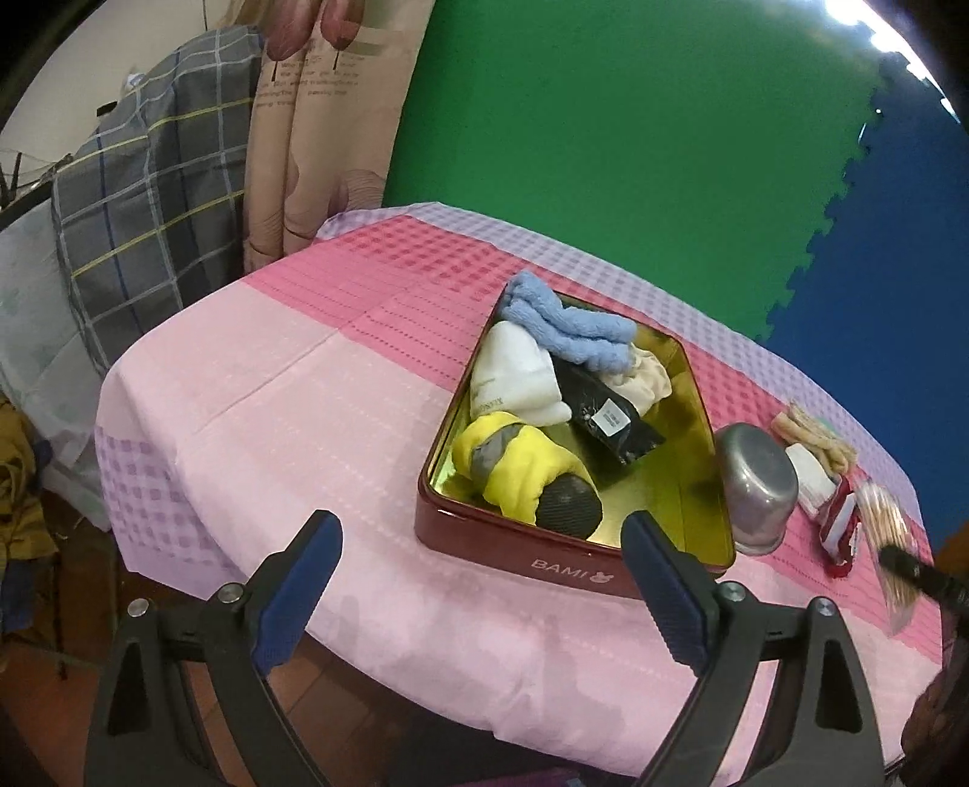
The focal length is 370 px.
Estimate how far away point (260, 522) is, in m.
0.173
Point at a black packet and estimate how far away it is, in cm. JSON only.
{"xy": [604, 413], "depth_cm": 25.6}
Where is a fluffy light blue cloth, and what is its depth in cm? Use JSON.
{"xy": [587, 337], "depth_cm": 28.0}
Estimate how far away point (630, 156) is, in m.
0.443
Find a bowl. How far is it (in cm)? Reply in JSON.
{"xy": [758, 474], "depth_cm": 22.5}
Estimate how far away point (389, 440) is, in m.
0.233
